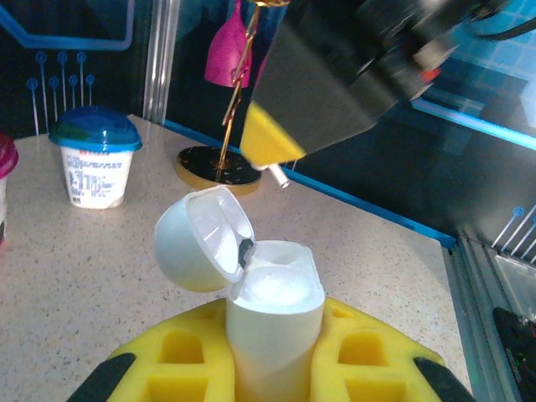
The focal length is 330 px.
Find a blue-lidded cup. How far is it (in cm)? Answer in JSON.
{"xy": [97, 140], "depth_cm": 36.9}
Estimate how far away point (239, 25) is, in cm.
56.2
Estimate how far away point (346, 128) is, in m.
0.144
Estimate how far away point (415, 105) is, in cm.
59.3
